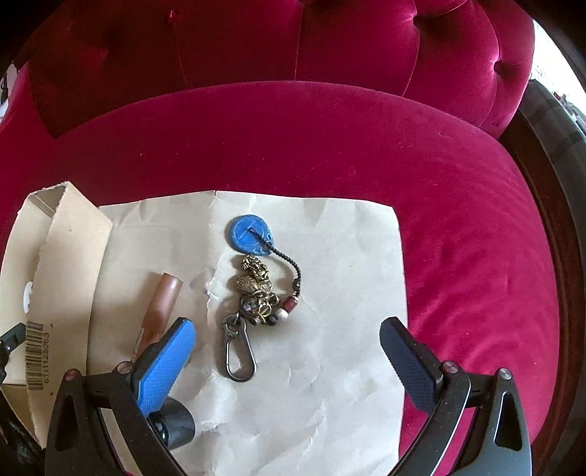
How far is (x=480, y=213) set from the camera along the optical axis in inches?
6.61

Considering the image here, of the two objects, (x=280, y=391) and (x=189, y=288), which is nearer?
(x=280, y=391)

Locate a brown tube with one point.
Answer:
[163,304]

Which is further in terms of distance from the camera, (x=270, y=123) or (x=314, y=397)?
(x=270, y=123)

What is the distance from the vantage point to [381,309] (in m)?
0.14

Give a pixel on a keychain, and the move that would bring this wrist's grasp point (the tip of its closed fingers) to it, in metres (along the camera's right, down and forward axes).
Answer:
(256, 289), offset (-0.022, -0.015, 0.007)

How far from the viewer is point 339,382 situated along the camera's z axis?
0.396 ft

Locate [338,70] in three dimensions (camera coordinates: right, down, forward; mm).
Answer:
(69, -265, 238)

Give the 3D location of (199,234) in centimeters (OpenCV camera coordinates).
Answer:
(-6.5, -1.4, 15.1)

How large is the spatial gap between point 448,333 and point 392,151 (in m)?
0.17

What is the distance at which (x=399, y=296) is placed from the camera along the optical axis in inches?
5.50

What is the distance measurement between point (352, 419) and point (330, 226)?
0.13 meters

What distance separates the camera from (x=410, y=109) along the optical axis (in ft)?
0.74

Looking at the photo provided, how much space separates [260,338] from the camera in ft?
0.43

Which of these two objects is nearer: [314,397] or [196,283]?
[314,397]

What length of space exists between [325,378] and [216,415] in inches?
2.93

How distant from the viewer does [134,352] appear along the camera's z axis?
112 millimetres

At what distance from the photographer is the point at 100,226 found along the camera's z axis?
136 millimetres

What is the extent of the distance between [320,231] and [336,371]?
0.305ft
